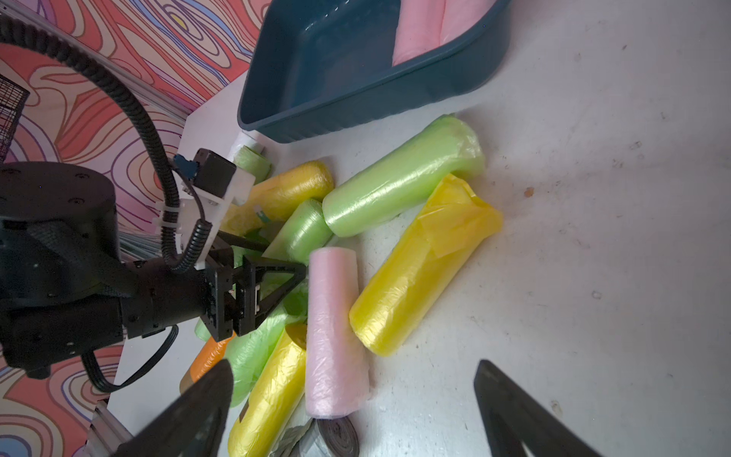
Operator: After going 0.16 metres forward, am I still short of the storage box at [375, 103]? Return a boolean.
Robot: true
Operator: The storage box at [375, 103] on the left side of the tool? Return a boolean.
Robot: false
